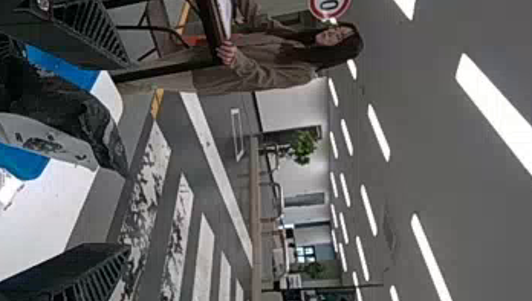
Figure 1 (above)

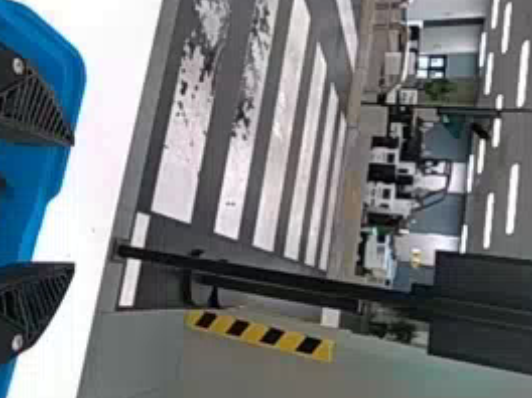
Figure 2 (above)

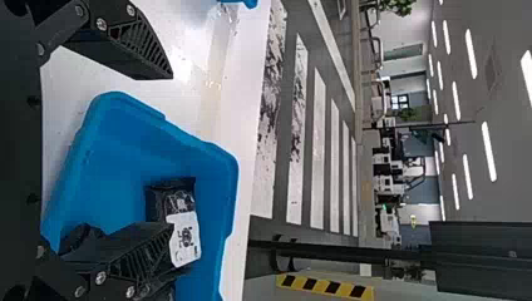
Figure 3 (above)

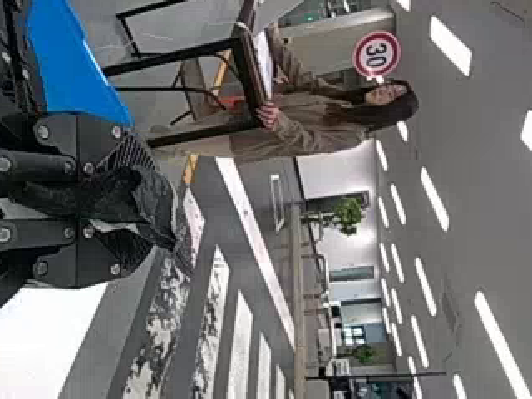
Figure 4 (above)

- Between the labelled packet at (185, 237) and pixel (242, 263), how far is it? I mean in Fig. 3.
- That's roughly 23 centimeters.
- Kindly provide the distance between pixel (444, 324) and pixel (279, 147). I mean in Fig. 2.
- Just about 242 centimeters.
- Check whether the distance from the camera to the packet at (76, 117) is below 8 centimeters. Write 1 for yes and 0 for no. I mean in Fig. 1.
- 0
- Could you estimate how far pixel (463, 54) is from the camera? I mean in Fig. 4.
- Roughly 386 centimeters from the viewpoint.
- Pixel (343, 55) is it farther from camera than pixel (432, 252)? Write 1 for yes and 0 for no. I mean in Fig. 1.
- 0
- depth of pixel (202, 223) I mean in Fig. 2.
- It's 246 centimeters away.
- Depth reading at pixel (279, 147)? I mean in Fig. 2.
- That's 365 centimeters.
